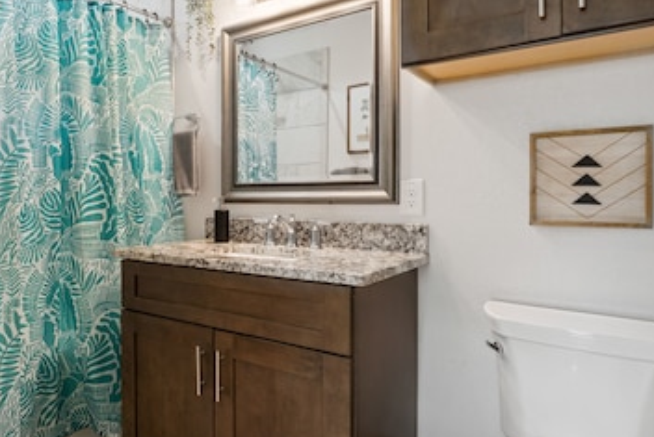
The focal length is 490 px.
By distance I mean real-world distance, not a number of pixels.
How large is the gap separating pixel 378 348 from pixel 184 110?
142 cm

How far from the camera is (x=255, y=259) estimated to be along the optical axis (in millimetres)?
1557

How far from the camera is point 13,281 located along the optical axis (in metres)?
1.62

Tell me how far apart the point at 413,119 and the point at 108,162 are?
4.05 ft

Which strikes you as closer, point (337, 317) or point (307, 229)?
point (337, 317)

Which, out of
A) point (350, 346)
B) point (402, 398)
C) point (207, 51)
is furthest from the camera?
point (207, 51)

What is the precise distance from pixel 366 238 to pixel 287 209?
0.36 metres

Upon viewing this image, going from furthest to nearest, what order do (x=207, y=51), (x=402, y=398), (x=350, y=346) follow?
(x=207, y=51), (x=402, y=398), (x=350, y=346)

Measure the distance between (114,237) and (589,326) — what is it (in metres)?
1.67

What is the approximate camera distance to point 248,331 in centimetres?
149

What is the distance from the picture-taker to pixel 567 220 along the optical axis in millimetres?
1604

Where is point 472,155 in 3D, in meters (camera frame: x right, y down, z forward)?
(0.44, -0.21, 1.71)

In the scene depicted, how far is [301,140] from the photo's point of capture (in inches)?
77.7

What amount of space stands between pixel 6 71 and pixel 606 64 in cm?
192

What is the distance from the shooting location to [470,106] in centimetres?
171

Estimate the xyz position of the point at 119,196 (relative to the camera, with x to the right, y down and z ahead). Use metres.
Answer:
(-0.90, -0.10, 1.97)

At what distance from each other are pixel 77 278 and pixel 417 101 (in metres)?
1.50

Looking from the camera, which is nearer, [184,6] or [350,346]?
[350,346]

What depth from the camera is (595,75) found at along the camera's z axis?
156 cm

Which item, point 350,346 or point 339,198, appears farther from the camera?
point 339,198

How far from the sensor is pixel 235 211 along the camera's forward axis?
2.14 m

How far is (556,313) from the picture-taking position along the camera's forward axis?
1.56m

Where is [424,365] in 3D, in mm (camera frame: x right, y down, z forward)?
(308, 501, 1810)
